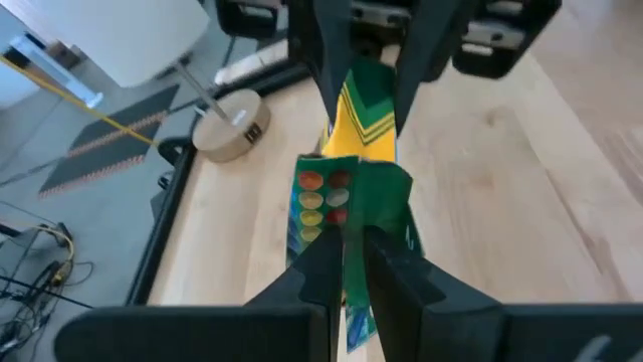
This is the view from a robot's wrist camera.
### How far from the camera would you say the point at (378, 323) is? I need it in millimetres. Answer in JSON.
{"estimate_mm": 89}

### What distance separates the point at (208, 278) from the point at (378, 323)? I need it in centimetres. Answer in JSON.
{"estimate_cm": 36.5}

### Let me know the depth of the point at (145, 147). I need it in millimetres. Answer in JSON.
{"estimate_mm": 2696}

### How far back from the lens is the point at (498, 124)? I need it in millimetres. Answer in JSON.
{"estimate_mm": 352}

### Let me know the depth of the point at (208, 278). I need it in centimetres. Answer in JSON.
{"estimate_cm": 40.8}

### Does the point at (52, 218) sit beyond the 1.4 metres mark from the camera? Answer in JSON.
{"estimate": true}

